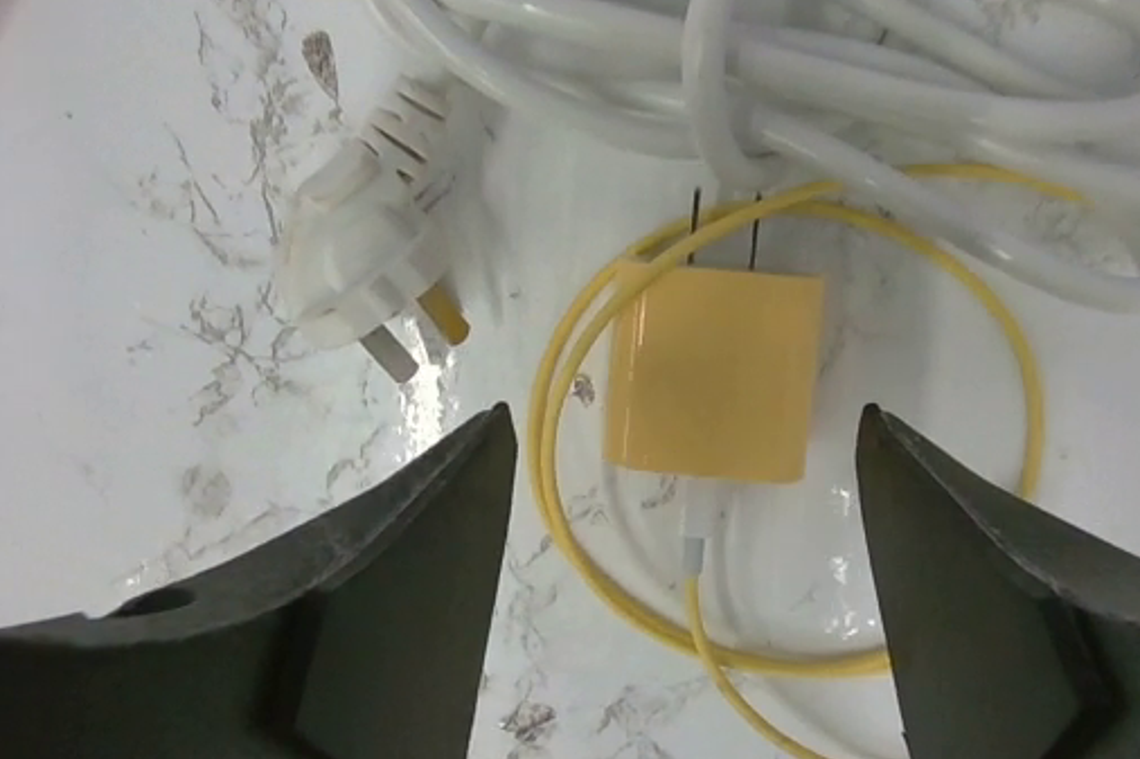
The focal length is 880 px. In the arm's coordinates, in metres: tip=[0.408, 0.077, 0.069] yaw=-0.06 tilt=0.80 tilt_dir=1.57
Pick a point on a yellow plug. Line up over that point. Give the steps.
Yellow plug: at (713, 372)
Spot straight below the gripper: (692, 407)
Offset right in the picture ≈ 0.004 m
Offset up in the picture ≈ 0.007 m
Picture right, in the arm's axes = (cos(yaw), sin(yaw)) = (cos(-0.06), sin(-0.06)) = (0.998, -0.060)
Picture up, in the arm's axes = (-sin(yaw), cos(yaw)) = (0.060, 0.998)
Move = offset right × picture right + offset up × picture up = 0.004 × (0.998, -0.060) + 0.007 × (0.060, 0.998) = (0.004, 0.007) m
Target = tip + move = (0.408, 0.077) + (0.004, 0.007) = (0.412, 0.084) m
Length of the move = √(0.004² + 0.007²) = 0.008 m
Lined up already (within 0.02 m)? 0.008 < 0.02, so yes
